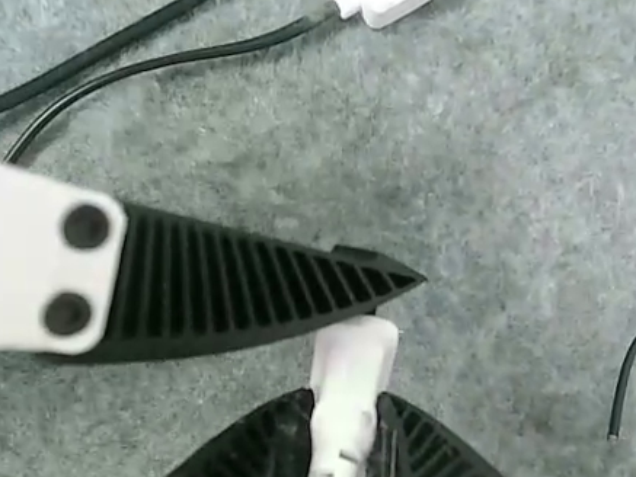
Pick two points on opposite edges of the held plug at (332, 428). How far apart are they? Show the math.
Physical size: about 1.2 cm
Edges: (310, 425), (375, 435)
Apparent size = sqrt((375 - 310)^2 + (435 - 425)^2) = 66 px
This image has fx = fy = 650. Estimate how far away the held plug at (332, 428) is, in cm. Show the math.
Depth = focal length * physical size / apparent size = 650 * 1.2 / 66 = 11.8 cm
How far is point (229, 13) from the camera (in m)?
0.23
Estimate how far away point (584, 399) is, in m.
0.25
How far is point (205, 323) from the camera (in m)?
0.10
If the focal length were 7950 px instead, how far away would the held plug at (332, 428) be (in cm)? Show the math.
Depth = focal length * physical size / apparent size = 7950 * 1.2 / 66 = 144.5 cm
